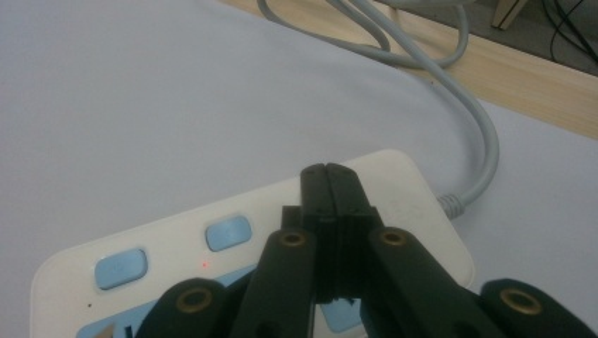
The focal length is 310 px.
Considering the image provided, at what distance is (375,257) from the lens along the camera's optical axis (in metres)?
0.07

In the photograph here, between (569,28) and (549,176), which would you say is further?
(569,28)

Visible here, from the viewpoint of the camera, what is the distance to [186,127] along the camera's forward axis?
0.609 ft

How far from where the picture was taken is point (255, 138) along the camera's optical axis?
0.18 metres

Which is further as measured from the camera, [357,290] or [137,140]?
[137,140]

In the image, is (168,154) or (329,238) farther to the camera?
(168,154)

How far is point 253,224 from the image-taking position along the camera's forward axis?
12.9 centimetres

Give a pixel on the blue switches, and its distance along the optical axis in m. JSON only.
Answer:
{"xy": [230, 233], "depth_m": 0.126}

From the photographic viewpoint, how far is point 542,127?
20.0 centimetres

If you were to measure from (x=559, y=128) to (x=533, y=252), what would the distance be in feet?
0.31

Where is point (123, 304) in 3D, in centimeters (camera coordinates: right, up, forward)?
(-6.4, -5.0, 11.2)

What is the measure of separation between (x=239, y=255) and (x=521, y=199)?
0.527 ft

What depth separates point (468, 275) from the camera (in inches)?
4.86

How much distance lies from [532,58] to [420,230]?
23.3 cm

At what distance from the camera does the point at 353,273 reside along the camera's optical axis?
0.08 metres

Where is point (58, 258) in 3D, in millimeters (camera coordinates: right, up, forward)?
(-94, -35, 119)

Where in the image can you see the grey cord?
[491,142]

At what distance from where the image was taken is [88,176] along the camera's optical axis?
0.547ft

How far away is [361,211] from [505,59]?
262 millimetres
